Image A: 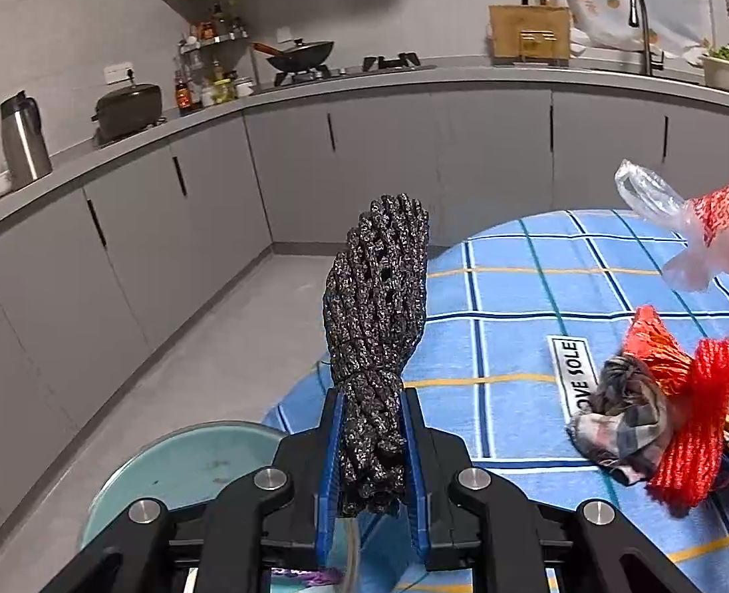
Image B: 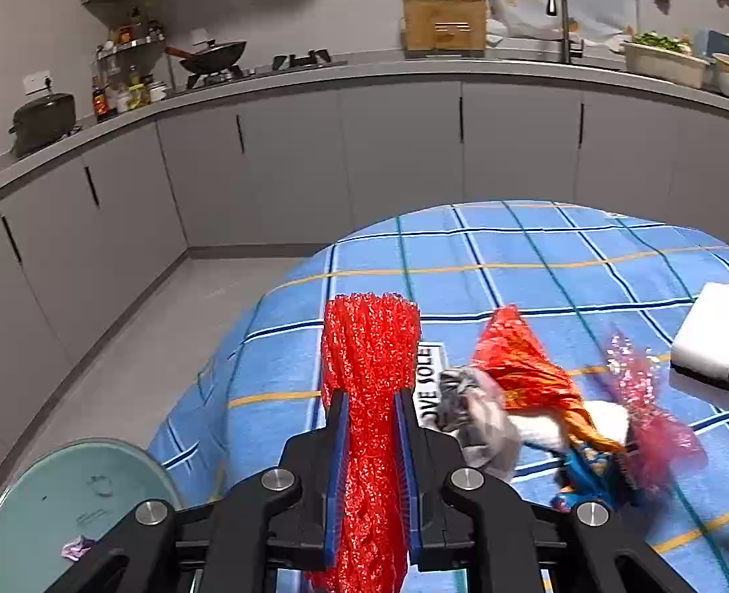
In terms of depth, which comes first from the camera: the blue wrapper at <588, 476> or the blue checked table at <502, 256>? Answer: Pretty sure it's the blue wrapper.
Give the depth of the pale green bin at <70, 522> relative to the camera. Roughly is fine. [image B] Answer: I'd say 28 cm.
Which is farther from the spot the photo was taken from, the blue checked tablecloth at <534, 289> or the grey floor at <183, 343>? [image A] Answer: The grey floor sits farther back.
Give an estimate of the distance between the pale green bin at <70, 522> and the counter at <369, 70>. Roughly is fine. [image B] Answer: It's about 141 cm.
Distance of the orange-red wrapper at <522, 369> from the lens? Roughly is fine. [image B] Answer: Around 25 cm.
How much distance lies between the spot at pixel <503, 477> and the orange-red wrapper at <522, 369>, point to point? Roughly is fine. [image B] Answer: approx 7 cm
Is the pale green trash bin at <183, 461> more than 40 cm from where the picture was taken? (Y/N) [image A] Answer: N
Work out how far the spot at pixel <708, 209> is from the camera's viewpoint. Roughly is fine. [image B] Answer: The depth is 122 cm.
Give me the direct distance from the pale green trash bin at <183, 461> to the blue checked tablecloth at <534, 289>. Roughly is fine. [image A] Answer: It's about 37 cm.
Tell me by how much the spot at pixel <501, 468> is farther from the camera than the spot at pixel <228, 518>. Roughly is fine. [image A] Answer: 16 cm.
